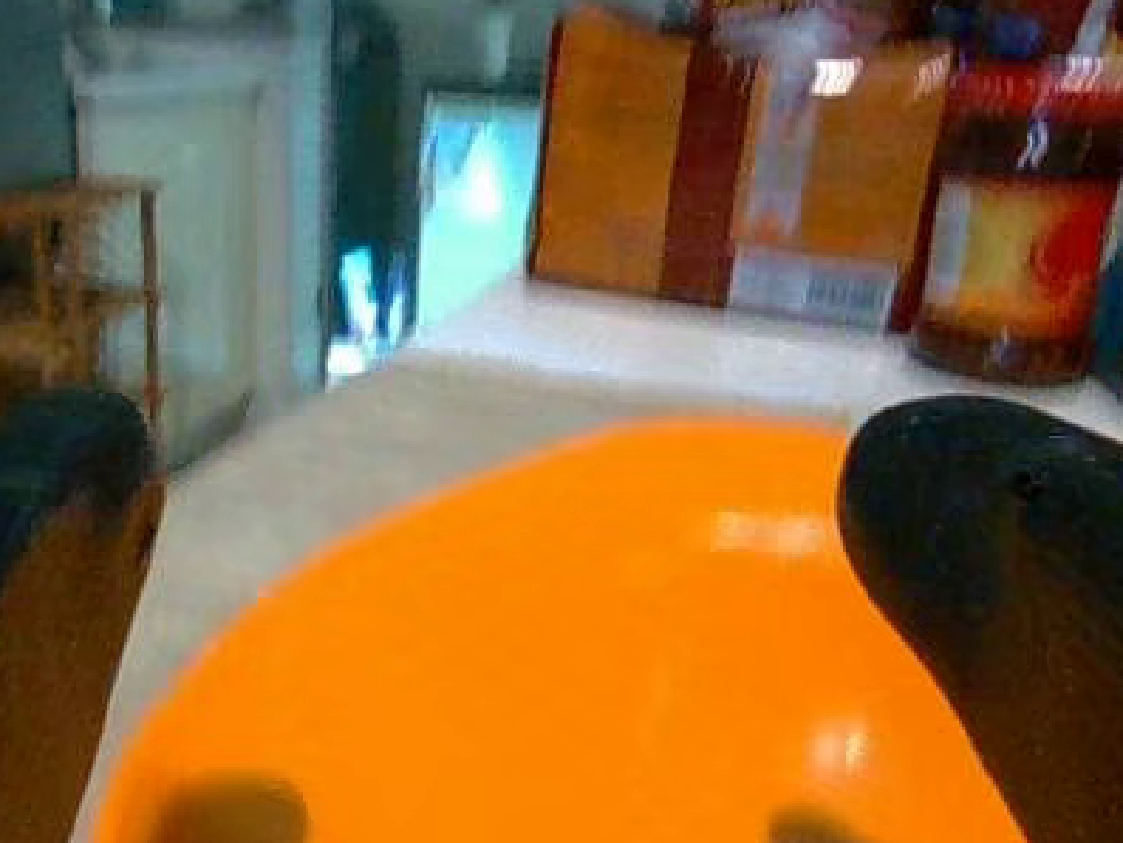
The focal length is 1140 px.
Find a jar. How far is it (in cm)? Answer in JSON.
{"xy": [1033, 157], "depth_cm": 38.7}
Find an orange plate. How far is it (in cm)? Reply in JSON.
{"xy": [586, 745], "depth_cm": 19.2}
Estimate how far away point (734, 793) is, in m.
0.18
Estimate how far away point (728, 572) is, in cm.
23.8
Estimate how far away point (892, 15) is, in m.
0.45
